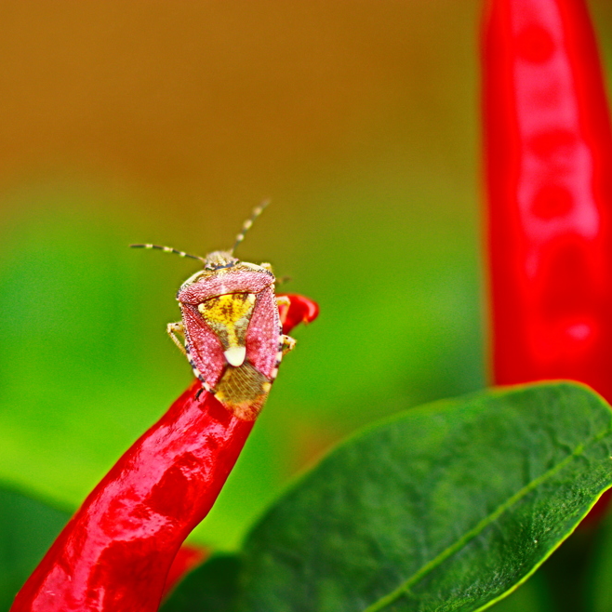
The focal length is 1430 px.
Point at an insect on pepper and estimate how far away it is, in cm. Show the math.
Position in the image: (232, 325)
Opposite edges: (218, 251), (246, 418)
Apparent size = sqrt((246 - 218)^2 + (418 - 251)^2) = 169 px
Physical size ≈ 1.1 cm
Distance = focal length * physical size / apparent size = 1430 * 1.1 / 169 = 9.3 cm
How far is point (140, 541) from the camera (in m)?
0.078
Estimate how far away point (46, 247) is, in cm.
14.9
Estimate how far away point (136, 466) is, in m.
0.078
